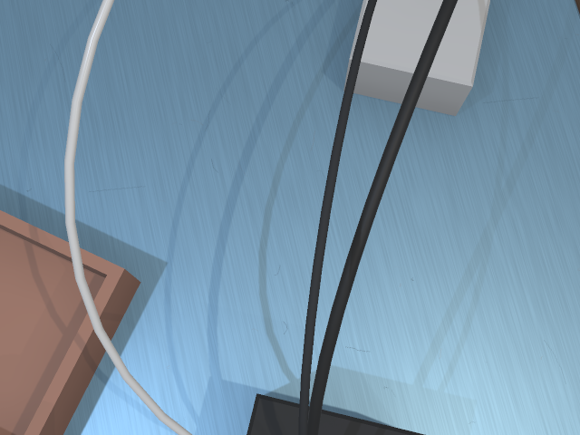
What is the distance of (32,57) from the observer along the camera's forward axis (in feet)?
1.90

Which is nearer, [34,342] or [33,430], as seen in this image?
[33,430]

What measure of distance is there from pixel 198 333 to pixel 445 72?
226 mm

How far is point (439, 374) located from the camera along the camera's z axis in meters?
0.53

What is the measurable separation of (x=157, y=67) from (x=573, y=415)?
1.171 ft

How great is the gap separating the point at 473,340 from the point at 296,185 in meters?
0.15

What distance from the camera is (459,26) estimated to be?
0.52 m

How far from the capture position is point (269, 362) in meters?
0.53

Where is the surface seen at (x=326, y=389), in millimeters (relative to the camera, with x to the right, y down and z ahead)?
(23, 109, 531)

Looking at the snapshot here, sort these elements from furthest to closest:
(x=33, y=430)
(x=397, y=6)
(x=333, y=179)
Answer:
(x=397, y=6) > (x=33, y=430) > (x=333, y=179)

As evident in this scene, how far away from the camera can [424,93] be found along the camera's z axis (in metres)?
0.54

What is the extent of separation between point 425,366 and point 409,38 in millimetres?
207

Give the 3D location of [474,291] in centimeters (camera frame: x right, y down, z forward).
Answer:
(12.0, 4.8, 54.4)

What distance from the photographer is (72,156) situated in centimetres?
32.9

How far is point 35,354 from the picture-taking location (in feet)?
1.75

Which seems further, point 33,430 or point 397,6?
point 397,6

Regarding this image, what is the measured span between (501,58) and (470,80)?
0.08 metres

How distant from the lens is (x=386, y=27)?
0.52 m

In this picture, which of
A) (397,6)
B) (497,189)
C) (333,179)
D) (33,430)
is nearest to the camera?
(333,179)

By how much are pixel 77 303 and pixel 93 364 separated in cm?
4.3

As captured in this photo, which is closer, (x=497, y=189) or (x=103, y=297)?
(x=103, y=297)

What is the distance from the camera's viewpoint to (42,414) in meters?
0.47

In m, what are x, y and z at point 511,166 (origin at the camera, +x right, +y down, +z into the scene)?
(0.149, -0.034, 0.563)
